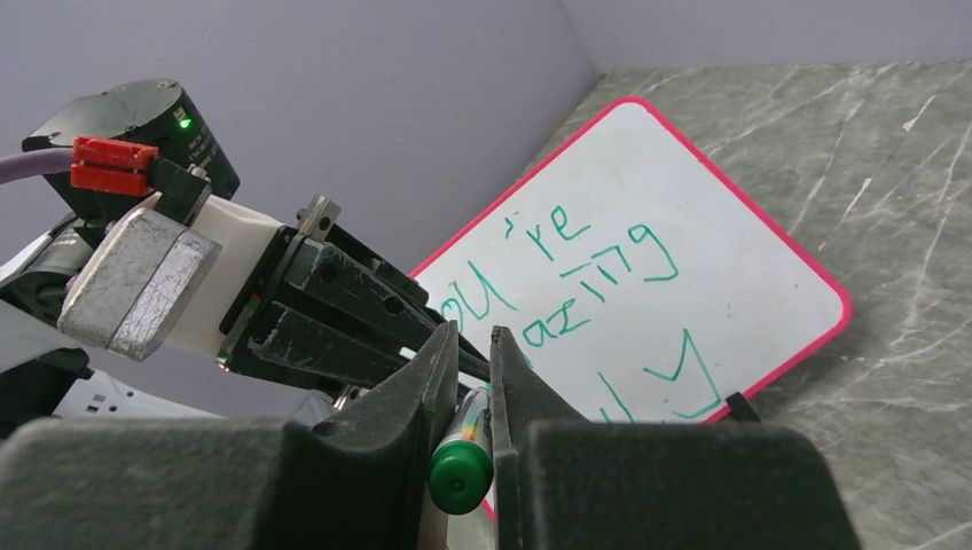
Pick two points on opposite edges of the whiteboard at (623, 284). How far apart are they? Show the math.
Actual size: about 26.8 cm
Opposite edges: (520, 181), (732, 393)
Size in pixels = sqrt((732 - 520)^2 + (393 - 181)^2) = 300 px
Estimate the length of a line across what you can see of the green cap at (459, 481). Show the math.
Actual size: about 1.2 cm
Opposite edges: (455, 515), (465, 441)
Size in pixels = sqrt((465 - 455)^2 + (515 - 441)^2) = 75 px
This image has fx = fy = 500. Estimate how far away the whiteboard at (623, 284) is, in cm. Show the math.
Distance from the camera = focal length * actual size / size in pixels = 500 * 26.8 / 300 = 44.7 cm
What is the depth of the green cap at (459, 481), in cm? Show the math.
Distance from the camera = focal length * actual size / size in pixels = 500 * 1.2 / 75 = 8.0 cm
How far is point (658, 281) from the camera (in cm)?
43.4
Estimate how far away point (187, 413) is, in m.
0.487
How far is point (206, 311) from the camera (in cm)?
18.6
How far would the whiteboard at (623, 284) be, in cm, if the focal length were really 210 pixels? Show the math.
Distance from the camera = focal length * actual size / size in pixels = 210 * 26.8 / 300 = 18.8 cm
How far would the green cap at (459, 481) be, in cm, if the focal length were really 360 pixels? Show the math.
Distance from the camera = focal length * actual size / size in pixels = 360 * 1.2 / 75 = 5.8 cm
